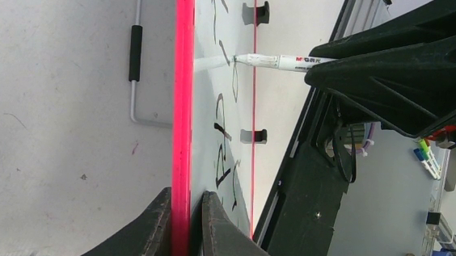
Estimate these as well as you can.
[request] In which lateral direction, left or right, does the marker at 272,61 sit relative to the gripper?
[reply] right
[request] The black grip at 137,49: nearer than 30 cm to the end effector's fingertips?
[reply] yes
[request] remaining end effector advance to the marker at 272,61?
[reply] 11.5 cm
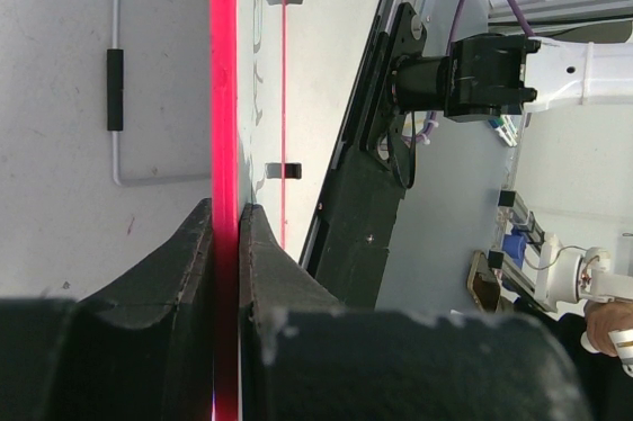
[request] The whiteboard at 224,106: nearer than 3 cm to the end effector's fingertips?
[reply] no
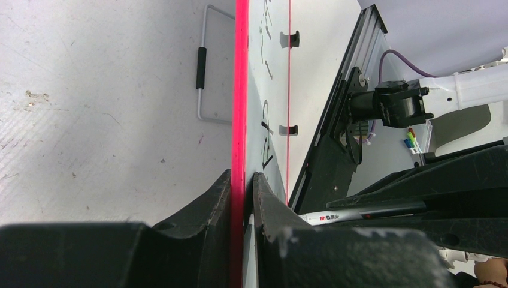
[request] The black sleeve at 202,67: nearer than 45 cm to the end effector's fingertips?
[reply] yes
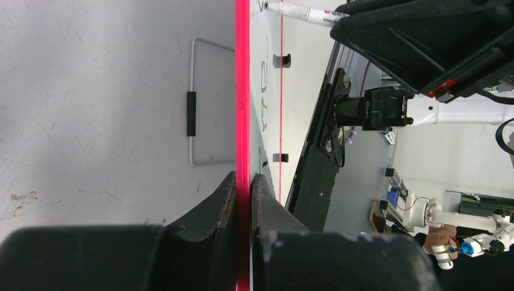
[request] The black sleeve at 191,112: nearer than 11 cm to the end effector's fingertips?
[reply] no
